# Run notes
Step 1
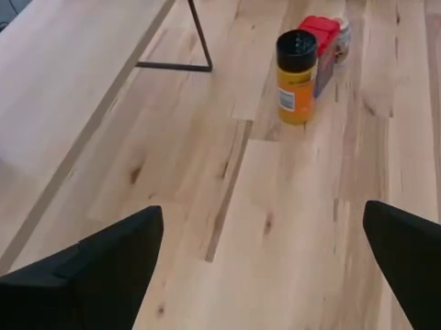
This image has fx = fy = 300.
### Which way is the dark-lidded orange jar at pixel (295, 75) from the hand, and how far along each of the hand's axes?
right: 2.1 inches / up: 1.6 inches / forward: 9.7 inches

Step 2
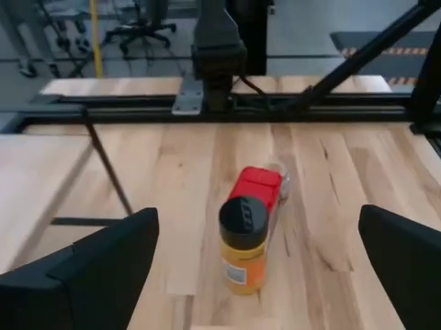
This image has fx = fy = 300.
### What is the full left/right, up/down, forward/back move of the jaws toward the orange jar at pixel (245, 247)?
left: 0.1 inches / down: 3.8 inches / forward: 4.8 inches

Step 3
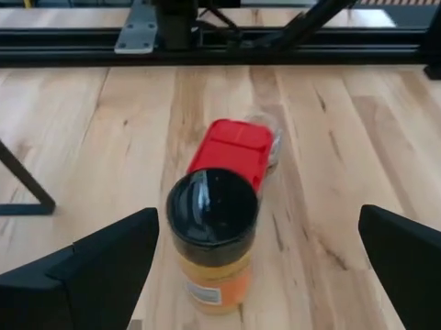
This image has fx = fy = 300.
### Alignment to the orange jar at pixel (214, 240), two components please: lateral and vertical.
left: 0.8 inches / down: 0.7 inches

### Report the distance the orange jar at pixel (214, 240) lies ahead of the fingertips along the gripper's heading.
about 0.5 inches

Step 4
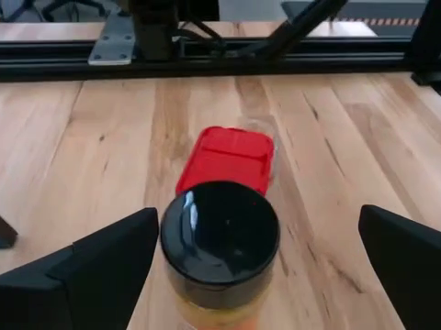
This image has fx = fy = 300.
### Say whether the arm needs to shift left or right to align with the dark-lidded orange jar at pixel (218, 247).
left

